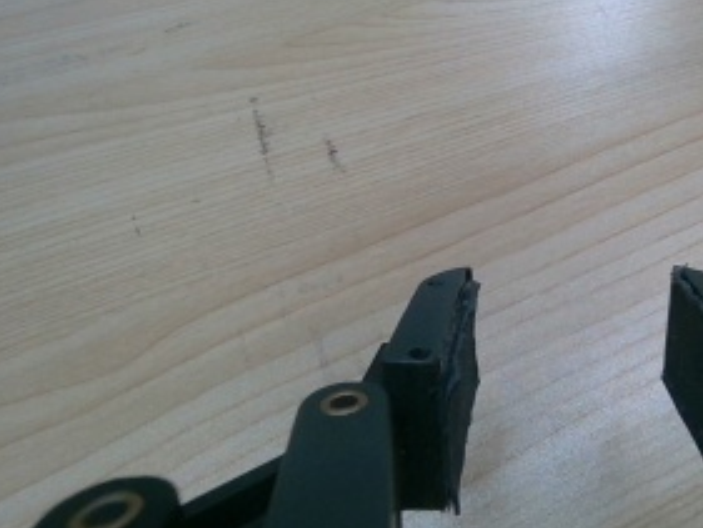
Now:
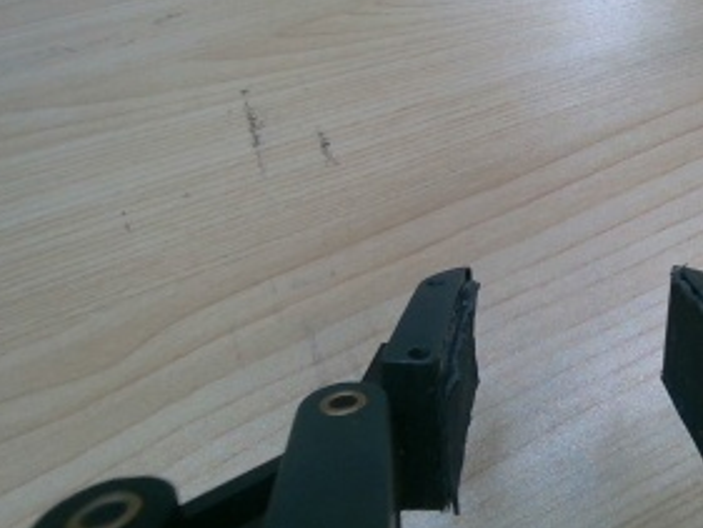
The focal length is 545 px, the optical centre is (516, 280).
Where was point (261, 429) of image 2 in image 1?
[269, 430]
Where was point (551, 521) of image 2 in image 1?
[554, 523]
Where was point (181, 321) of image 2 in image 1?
[190, 324]
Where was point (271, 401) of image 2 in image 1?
[278, 403]
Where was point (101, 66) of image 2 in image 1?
[113, 74]
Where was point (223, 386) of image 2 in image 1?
[231, 388]
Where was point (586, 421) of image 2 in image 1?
[589, 425]
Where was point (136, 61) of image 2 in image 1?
[147, 69]
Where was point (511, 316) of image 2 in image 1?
[515, 321]
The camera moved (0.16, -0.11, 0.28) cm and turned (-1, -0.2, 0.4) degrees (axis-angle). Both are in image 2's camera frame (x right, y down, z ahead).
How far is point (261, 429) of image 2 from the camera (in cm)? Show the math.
In image 1: (269, 430)
Lens distortion: small
Corrected for the turn = (269, 430) rotated by (1, 0.2, -0.4) degrees = (273, 421)
Shift in x = 273 − 261 = 12 px
Pixels from centre = 273 − 516 = -243 px
Depth = (focal length × move right − pixels from centre × move ahead) / shift = (545 × 0.16 − (-243) × 0.28) / 12 = (87.2 − (-68.04)) / 12 = 155.24 / 12 = 12.9 cm
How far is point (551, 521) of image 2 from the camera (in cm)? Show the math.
In image 1: (554, 523)
Lens distortion: small
Corrected for the turn = (554, 523) rotated by (1, 0.2, -0.4) degrees = (557, 511)
Shift in y = 511 − 521 = -10 px
Pixels from centre = 511 − 280 = 231 px
Depth = (focal length × move down − pixels from centre × move ahead) / shift = (545 × (-0.11) − 231 × 0.28) / (-10) = (-59.95 − 64.68) / (-10) = -124.63 / (-10) = 12.5 cm
